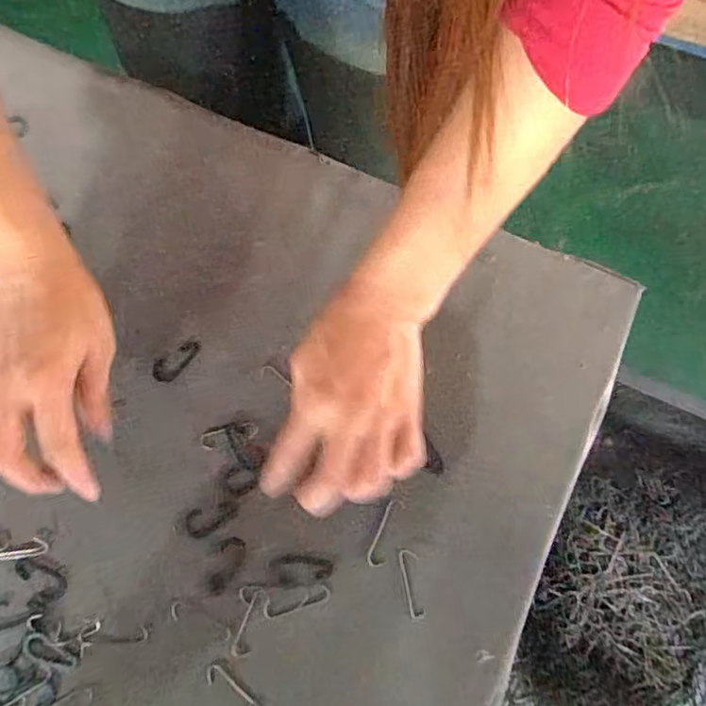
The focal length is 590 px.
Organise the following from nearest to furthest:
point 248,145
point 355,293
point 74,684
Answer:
point 355,293
point 74,684
point 248,145

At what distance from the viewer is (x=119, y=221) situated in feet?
1.41

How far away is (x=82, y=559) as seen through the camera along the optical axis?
387mm

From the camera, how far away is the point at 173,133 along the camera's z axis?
0.45 m

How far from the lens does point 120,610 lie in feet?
1.25

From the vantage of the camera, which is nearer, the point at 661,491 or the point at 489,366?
the point at 489,366

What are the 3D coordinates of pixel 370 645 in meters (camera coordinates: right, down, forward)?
(0.011, 0.182, 0.370)

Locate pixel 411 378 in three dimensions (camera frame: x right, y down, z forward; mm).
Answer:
(34, 14, 343)

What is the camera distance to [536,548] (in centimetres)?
38.2

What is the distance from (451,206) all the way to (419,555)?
0.729ft

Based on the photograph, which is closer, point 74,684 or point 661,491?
point 74,684

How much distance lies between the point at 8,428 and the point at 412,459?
0.740 feet

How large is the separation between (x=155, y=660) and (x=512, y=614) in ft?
0.74

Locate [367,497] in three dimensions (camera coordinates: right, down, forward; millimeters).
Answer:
(8, 82, 333)

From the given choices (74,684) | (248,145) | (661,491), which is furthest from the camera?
(661,491)

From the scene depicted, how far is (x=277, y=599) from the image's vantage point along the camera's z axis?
378mm

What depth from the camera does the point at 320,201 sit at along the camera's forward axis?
442 mm

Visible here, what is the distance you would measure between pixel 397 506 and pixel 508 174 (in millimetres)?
220

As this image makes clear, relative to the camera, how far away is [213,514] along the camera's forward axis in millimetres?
394

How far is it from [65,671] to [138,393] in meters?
0.18

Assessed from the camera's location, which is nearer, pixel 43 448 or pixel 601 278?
pixel 43 448

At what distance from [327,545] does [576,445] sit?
0.18 meters

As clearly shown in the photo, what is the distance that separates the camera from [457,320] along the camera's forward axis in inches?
16.35
